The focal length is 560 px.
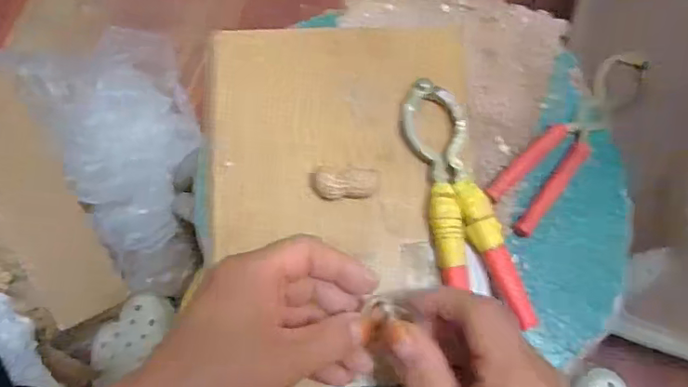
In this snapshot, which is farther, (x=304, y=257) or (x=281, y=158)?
(x=281, y=158)

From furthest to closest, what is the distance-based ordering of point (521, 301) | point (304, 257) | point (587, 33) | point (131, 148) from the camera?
point (587, 33) > point (131, 148) > point (521, 301) > point (304, 257)

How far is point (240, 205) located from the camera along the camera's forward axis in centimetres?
34.2

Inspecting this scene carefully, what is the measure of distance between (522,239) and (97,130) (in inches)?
19.20

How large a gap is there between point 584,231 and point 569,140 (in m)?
0.061

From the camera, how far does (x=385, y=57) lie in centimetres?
36.5

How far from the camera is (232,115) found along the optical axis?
34.7 centimetres

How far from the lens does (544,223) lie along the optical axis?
1.177 ft

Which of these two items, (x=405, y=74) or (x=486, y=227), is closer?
(x=486, y=227)

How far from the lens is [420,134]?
35.0cm

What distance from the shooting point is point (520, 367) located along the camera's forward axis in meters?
0.241

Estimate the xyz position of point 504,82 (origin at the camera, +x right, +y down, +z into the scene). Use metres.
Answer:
(0.109, -0.075, 0.378)

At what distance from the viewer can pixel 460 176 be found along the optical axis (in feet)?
1.110

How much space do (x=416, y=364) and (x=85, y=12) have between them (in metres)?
0.819

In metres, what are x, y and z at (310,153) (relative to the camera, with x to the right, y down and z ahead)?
(-0.021, -0.025, 0.351)

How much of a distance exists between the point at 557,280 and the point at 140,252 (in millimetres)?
485

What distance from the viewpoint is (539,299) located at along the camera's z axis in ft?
1.137

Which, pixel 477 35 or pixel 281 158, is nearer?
pixel 281 158

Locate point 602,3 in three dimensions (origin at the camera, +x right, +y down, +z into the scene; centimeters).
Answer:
(38.5, -28.2, 82.9)

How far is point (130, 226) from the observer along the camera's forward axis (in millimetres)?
653

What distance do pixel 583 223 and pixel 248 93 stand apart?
22.8 cm

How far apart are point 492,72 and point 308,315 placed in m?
0.209

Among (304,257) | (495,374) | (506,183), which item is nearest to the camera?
(495,374)
